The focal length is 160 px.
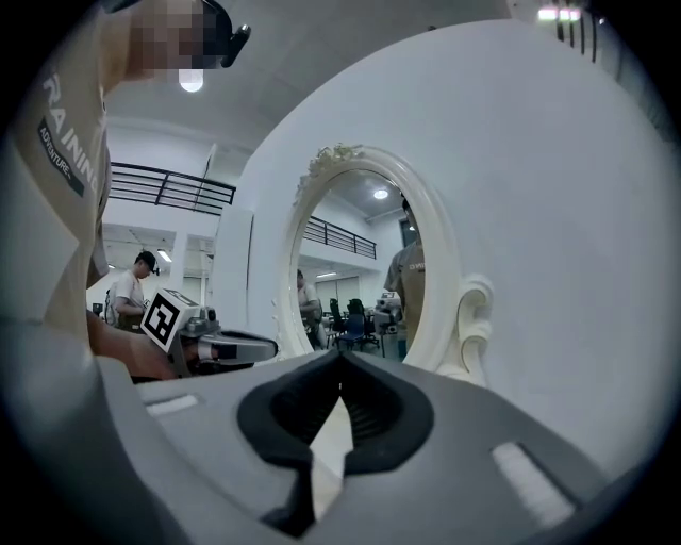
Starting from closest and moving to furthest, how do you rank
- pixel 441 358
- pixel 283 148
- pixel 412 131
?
1. pixel 441 358
2. pixel 412 131
3. pixel 283 148

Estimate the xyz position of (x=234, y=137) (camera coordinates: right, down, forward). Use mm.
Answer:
(-2805, -3458, 3001)

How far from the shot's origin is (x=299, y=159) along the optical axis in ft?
2.263

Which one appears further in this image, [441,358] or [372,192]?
[372,192]

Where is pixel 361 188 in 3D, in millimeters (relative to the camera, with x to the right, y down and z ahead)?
(50, -217, 398)

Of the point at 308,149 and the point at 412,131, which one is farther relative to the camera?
the point at 308,149

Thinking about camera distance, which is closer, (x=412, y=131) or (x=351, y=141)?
(x=412, y=131)

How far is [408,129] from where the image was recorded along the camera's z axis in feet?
0.923

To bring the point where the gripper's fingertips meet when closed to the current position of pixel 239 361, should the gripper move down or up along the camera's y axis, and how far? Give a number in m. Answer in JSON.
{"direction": "down", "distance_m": 0.070}

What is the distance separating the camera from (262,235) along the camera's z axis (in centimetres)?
96.3

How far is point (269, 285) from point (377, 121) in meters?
0.805

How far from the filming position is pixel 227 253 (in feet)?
3.436

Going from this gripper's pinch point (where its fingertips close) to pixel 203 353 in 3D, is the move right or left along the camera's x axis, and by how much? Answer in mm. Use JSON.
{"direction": "left", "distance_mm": 181}

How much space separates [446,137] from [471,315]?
325mm

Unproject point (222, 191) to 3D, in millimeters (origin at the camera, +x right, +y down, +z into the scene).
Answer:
(-2921, -1945, 3169)

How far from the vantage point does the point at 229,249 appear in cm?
106.3

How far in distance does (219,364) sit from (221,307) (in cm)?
102.6

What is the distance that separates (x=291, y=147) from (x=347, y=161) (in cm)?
69.9

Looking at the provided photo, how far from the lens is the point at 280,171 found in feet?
2.851

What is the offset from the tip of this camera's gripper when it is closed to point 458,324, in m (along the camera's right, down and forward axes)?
(0.173, 0.024, 0.089)

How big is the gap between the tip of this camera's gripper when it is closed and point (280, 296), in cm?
49.6

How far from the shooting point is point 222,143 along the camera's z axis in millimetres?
2973

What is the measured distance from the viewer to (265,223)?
947 millimetres

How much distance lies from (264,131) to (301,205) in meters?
4.807

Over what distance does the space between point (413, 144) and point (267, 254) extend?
2.724ft

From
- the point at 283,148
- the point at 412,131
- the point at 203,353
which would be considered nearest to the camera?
the point at 203,353

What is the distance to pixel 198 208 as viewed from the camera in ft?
8.901
